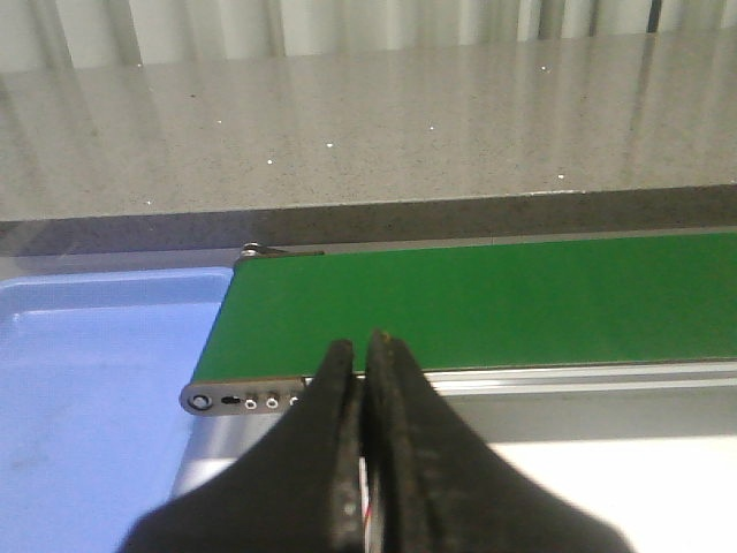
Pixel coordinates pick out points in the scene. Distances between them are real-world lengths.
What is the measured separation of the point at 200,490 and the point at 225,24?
1115mm

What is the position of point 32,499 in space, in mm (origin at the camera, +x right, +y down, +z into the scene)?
(-224, 165, 378)

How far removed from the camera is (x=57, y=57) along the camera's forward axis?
110.0cm

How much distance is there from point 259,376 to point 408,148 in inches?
13.53

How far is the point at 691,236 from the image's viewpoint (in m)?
0.467

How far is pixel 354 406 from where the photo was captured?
103mm

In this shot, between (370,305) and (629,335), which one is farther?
(370,305)

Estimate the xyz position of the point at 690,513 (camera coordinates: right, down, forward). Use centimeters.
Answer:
(19.3, 15.8, 34.2)

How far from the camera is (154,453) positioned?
40.4 centimetres

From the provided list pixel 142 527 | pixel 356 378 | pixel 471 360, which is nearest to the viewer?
pixel 142 527

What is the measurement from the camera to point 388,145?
2.095 ft

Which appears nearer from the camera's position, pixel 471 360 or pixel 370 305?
pixel 471 360

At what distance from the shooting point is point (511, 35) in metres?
1.058

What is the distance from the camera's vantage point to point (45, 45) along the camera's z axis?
3.574 ft

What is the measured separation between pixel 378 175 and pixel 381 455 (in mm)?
489

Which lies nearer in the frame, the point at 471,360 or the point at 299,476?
the point at 299,476

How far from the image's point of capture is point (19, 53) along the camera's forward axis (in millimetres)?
1091

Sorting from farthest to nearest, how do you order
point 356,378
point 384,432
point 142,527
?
point 356,378
point 384,432
point 142,527

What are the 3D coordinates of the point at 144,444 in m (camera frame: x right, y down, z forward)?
(-0.163, 0.140, 0.412)

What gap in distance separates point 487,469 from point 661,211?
513mm

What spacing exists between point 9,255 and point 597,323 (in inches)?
21.15

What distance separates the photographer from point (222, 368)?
14.93 inches

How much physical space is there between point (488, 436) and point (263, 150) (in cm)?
40.7
